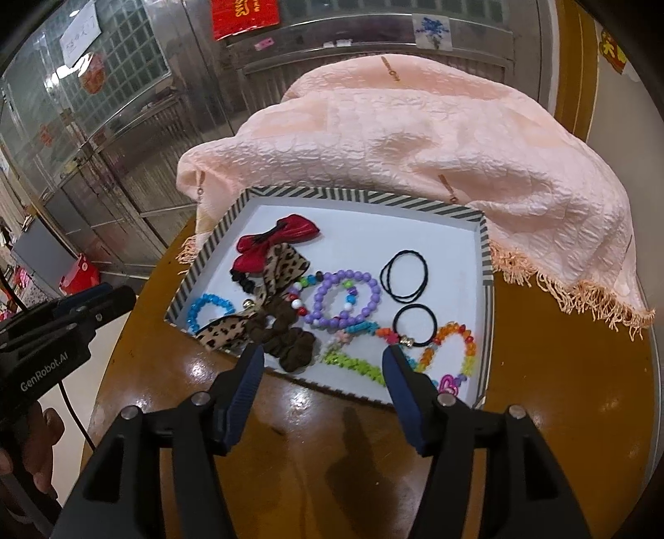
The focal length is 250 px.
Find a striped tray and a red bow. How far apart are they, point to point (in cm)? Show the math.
Striped tray: at (365, 227), depth ≈ 31.0 cm
Red bow: at (294, 229), depth ≈ 30.8 cm
Difference across the image ≈ 8.9 cm
Depth difference = 31.0 − 30.8 = 0.2 cm
Total distance = √(difference across the image² + depth difference²) = √(8.9² + 0.2²) = 8.9 cm
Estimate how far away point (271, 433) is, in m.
0.202
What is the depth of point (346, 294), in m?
0.266
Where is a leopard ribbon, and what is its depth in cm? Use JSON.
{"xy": [284, 264], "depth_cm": 25.6}
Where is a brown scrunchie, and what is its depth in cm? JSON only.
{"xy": [291, 345], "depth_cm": 22.9}
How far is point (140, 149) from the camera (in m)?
0.670
